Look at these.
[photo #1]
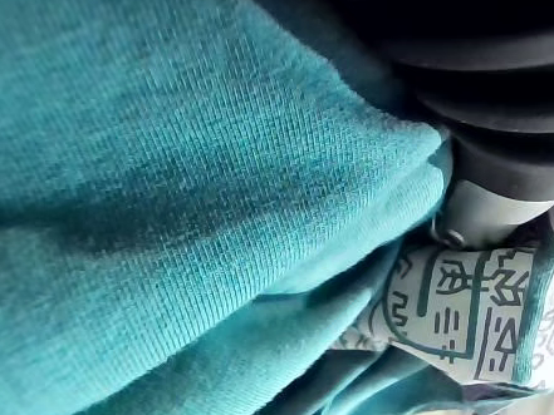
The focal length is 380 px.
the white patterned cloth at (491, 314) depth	8cm
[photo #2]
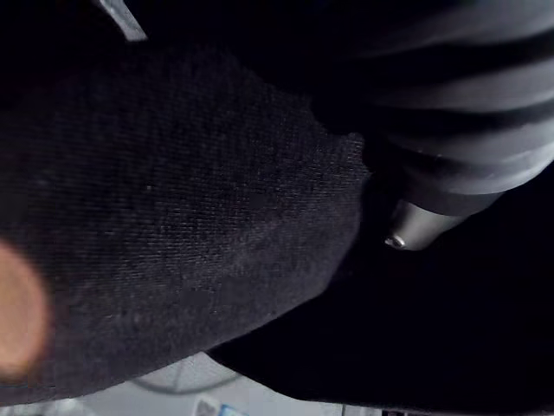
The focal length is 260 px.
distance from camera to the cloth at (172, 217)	7cm
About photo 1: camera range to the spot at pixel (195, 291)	6cm
